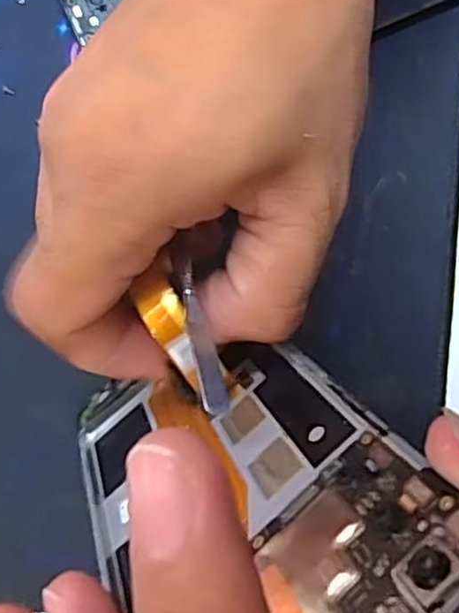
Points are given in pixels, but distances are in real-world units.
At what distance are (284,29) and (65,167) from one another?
2.36 inches

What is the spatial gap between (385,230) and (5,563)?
18.1 cm

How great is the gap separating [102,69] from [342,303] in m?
0.14

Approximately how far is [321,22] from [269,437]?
0.331ft

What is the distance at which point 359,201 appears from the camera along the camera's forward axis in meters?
0.26

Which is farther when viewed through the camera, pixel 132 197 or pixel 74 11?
pixel 74 11

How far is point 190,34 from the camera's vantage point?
143 mm

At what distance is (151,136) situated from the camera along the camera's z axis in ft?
0.46

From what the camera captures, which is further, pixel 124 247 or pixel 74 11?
pixel 74 11

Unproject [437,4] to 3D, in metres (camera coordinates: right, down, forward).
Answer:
(0.084, -0.122, 0.253)

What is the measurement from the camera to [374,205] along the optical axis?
25.7 cm

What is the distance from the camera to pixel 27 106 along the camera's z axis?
247 millimetres

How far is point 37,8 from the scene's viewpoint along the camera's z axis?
0.813 feet

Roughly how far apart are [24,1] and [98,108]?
14.1 centimetres

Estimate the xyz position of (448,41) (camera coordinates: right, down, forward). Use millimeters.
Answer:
(88, -107, 256)

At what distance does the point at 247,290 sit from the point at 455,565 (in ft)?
0.25

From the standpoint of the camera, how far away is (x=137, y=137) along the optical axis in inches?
5.49

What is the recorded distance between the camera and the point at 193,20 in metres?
0.14

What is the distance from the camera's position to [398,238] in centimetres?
25.8

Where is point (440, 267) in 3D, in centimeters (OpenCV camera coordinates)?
(7.9, -1.7, 25.8)
